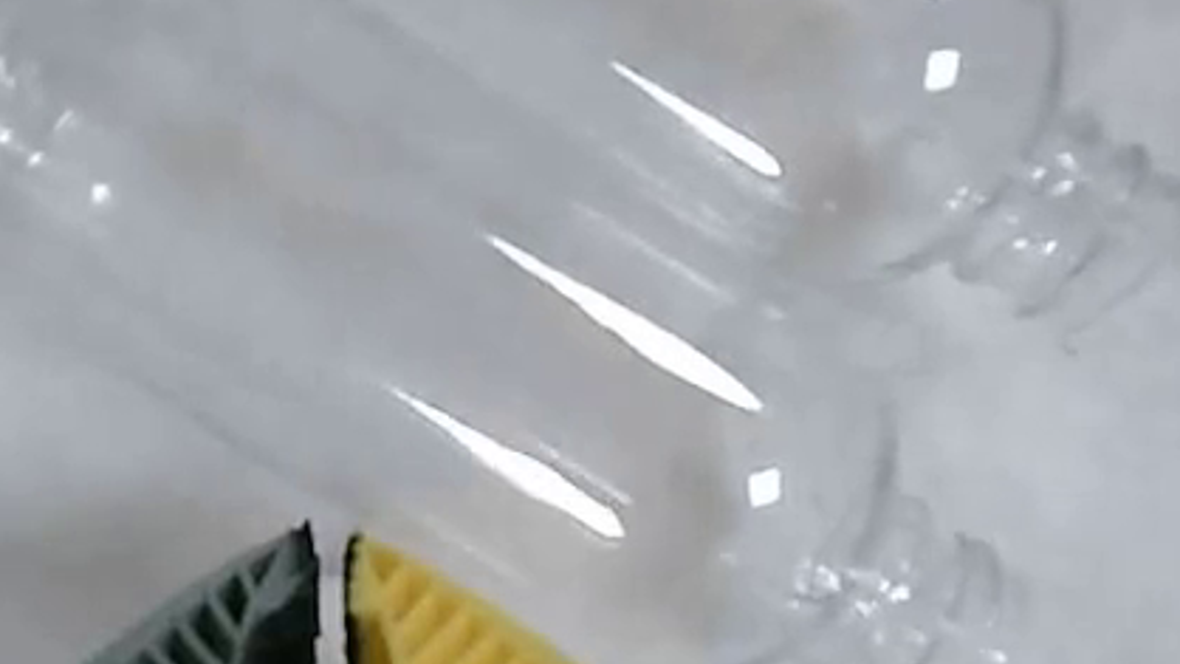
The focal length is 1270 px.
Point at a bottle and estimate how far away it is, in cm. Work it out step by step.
Pixel: (156, 134)
Opposite edges: (342, 508), (555, 182)
Span in the image = √((555 − 342)² + (508 − 182)²) = 389 px
Real span ≈ 5.1 cm
Depth = focal length × real span / span in the image = 1270 × 5.1 / 389 = 16.7 cm
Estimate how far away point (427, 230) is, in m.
0.164
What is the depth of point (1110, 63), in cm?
16.8
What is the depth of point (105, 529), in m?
0.154
